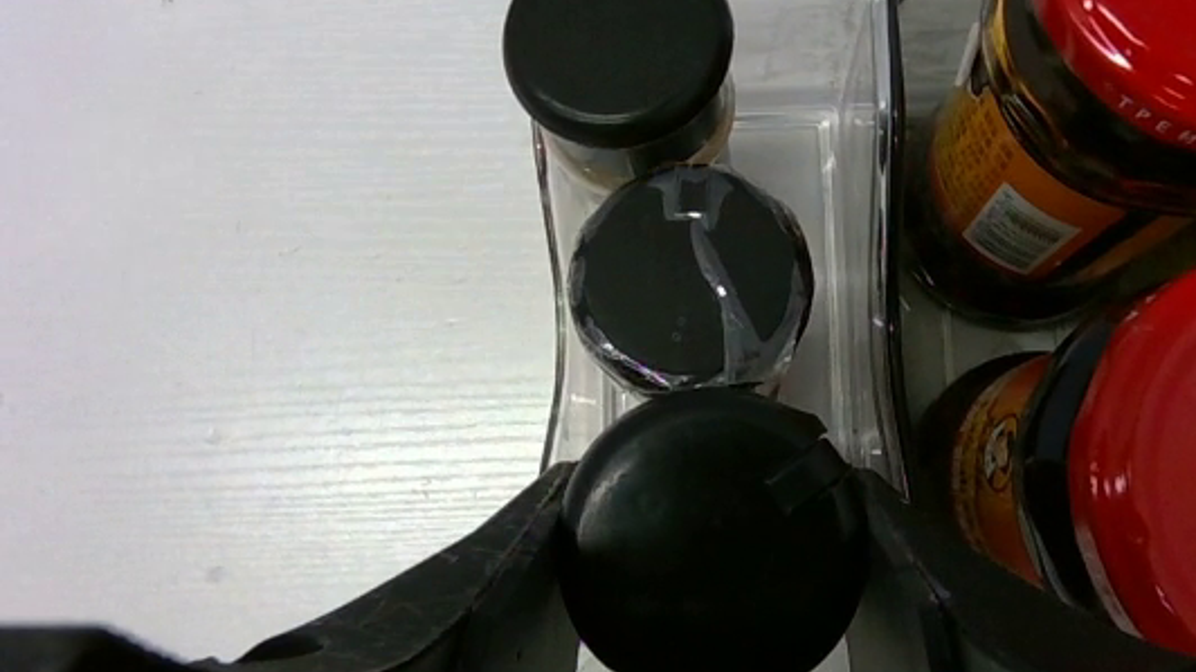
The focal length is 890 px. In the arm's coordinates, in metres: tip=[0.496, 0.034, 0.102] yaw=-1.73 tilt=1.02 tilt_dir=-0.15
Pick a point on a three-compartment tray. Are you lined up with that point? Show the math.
Three-compartment tray: at (837, 140)
Going straight down, the gripper lands at: (711, 484)
Gap right in the picture ≈ 0.034 m
Gap up in the picture ≈ 0.102 m
Picture right, in the arm's axes = (cos(yaw), sin(yaw)) = (cos(-1.73), sin(-1.73)) = (-0.159, -0.987)
Picture up, in the arm's axes = (-sin(yaw), cos(yaw)) = (0.987, -0.159)
Move = gap right × picture right + gap up × picture up = 0.034 × (-0.159, -0.987) + 0.102 × (0.987, -0.159) = (0.095, -0.050) m
Goal = tip + move = (0.496, 0.034) + (0.095, -0.050) = (0.591, -0.016) m
Distance to move = √(0.095² + (-0.050)²) = 0.107 m
Lined up (within 0.02 m)? 0.107 ≥ 0.02, so no
